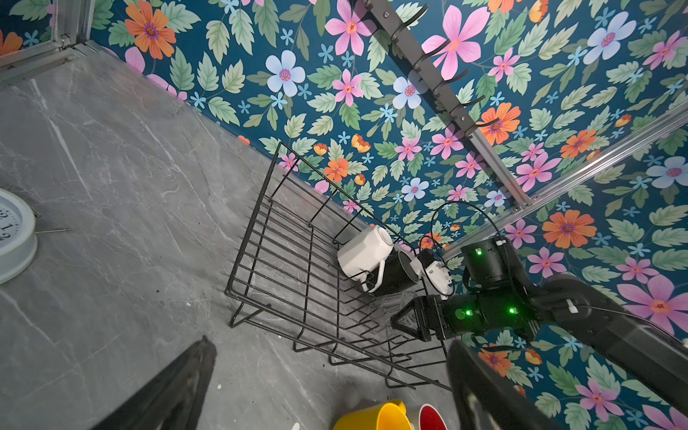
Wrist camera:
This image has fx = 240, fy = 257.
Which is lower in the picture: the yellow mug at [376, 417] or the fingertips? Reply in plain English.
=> In the picture, the yellow mug at [376, 417] appears lower than the fingertips.
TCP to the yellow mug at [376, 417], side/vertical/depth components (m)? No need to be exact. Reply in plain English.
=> 0.06 m right, 0.26 m down and 0.11 m forward from the fingertips.
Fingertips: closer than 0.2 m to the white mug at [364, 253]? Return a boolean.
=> false
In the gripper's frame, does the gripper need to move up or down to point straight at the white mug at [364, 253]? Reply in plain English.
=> In the end effector's frame, the vertical direction toward the white mug at [364, 253] is down.
